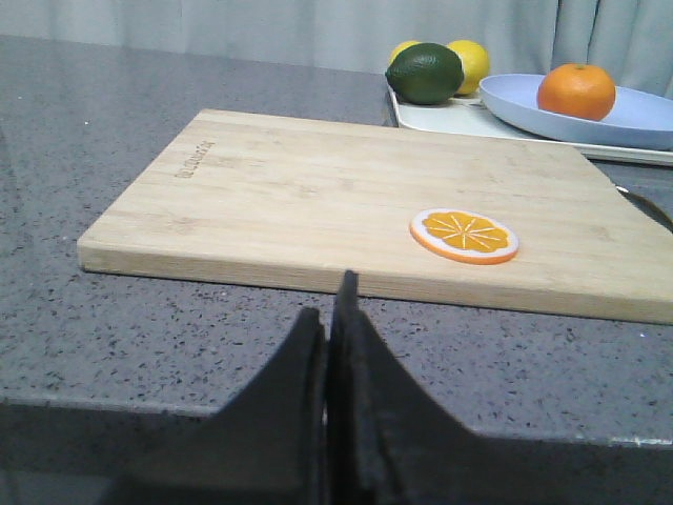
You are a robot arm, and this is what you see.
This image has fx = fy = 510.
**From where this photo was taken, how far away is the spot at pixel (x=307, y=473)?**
Somewhere near 62 mm.

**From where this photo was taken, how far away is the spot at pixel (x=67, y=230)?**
Somewhere near 286 mm.

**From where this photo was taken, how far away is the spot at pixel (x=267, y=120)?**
Somewhere near 442 mm.

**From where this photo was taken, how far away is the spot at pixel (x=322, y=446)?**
Somewhere near 90 mm.

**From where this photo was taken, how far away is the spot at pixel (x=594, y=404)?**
Somewhere near 208 mm.

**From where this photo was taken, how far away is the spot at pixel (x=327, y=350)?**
Somewhere near 123 mm.

